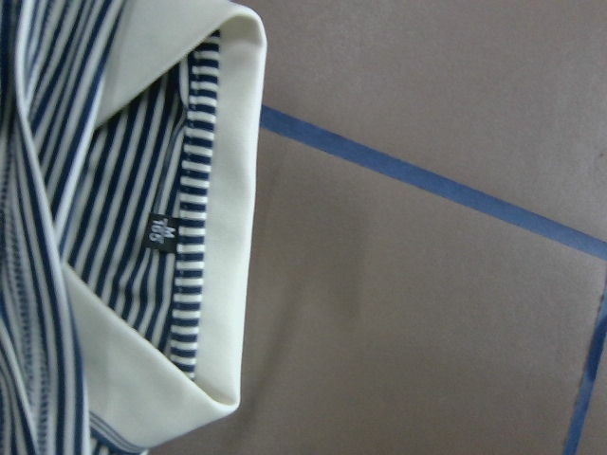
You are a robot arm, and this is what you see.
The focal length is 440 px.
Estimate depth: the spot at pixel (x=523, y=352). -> 244 mm
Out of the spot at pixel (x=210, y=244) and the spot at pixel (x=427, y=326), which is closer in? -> The spot at pixel (x=210, y=244)
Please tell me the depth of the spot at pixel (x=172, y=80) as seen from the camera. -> 175 mm
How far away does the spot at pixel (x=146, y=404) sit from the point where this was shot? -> 174 mm
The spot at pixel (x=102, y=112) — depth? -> 165 mm
